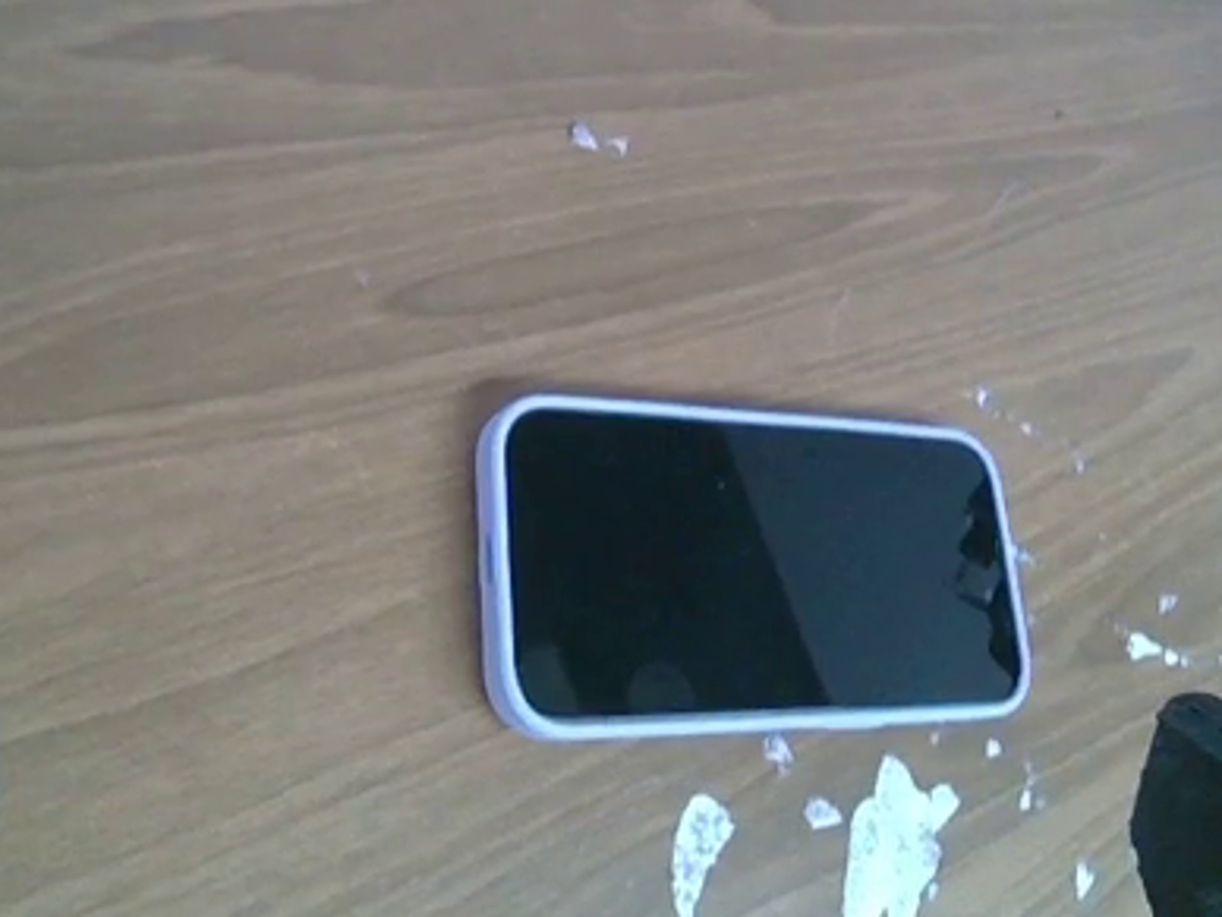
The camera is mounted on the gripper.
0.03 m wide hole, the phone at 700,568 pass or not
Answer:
No
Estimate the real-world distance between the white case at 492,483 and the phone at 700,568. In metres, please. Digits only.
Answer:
0.05
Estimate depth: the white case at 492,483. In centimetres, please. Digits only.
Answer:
27
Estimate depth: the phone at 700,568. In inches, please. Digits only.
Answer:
11
